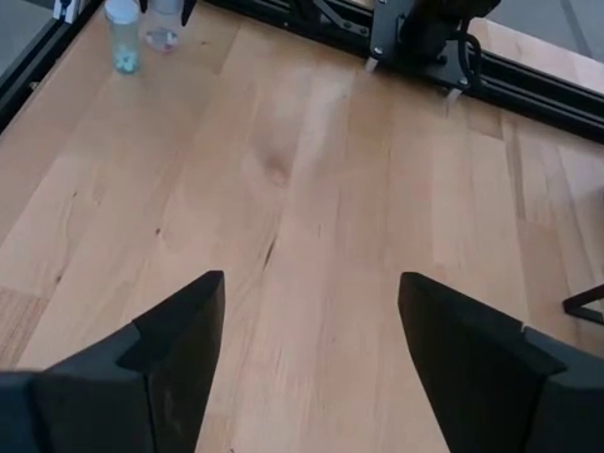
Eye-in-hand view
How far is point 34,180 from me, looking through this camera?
30.0cm
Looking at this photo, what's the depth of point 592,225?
46.2cm
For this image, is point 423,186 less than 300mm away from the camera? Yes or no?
No
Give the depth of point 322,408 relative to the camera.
28.4cm
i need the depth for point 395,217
38.7cm
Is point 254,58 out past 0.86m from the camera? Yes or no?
No
